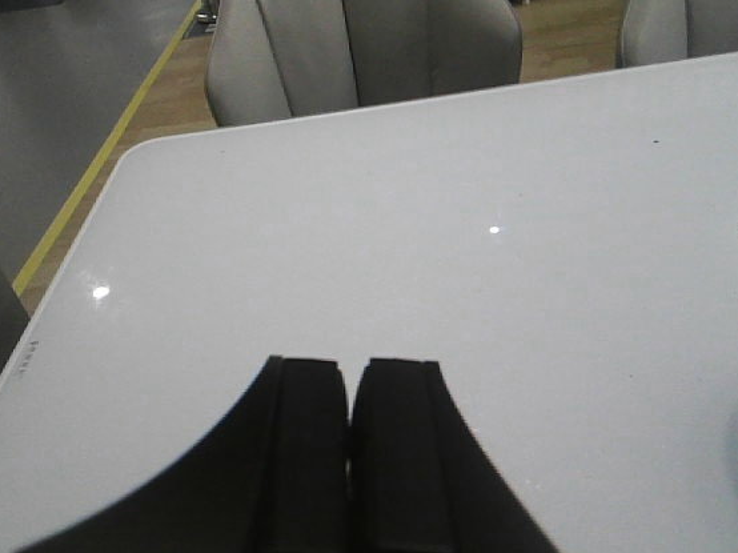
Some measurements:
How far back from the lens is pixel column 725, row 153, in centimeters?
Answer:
It's about 64.5 centimeters away.
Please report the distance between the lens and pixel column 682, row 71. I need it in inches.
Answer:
Close to 30.8 inches.
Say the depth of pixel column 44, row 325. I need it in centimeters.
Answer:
Pixel column 44, row 325 sits about 60.3 centimeters away.
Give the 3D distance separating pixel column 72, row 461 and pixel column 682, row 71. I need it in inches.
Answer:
29.9 inches
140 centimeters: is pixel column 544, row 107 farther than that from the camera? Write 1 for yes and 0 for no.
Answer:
0
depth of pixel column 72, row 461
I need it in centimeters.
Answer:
Roughly 47.8 centimeters.
